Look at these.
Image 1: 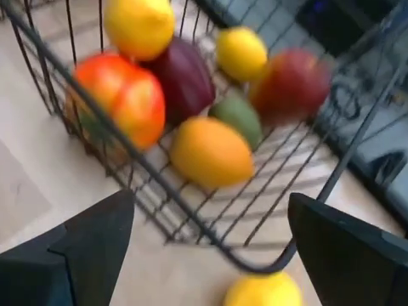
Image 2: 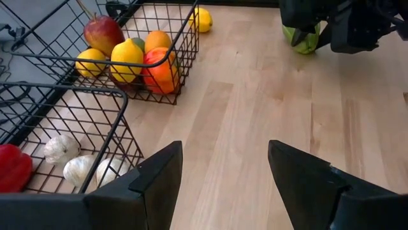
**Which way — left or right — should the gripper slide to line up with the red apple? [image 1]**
Right

